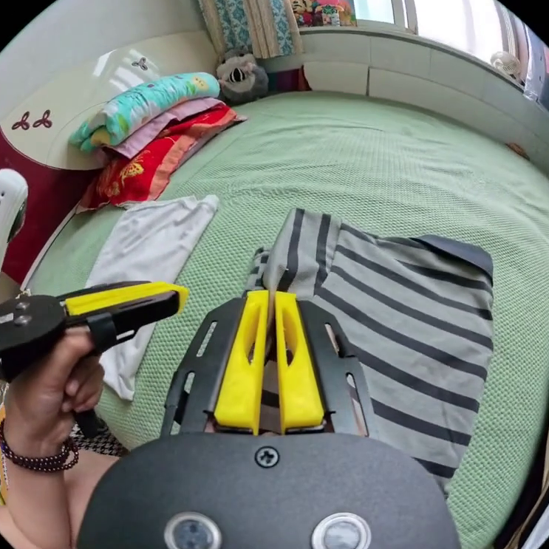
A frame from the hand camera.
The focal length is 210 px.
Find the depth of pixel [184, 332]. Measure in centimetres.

I'd estimate 26.5 cm.

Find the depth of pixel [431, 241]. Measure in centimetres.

I'd estimate 24.8 cm.

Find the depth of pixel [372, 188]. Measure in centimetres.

I'd estimate 36.8 cm.

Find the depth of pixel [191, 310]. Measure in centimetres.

I'd estimate 28.0 cm.

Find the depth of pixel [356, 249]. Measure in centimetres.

I'd estimate 27.3 cm.

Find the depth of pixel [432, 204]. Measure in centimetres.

I'd estimate 32.5 cm.

